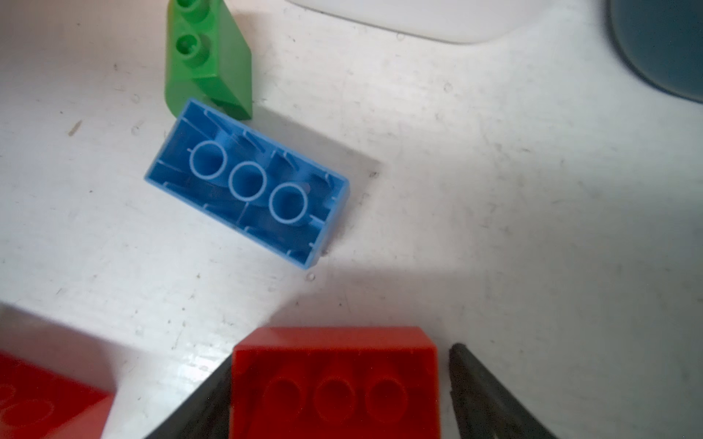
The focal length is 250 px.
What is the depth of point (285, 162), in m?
0.094
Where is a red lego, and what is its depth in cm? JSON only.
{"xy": [340, 383], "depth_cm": 7.8}
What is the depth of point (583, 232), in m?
0.102
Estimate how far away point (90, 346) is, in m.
0.101
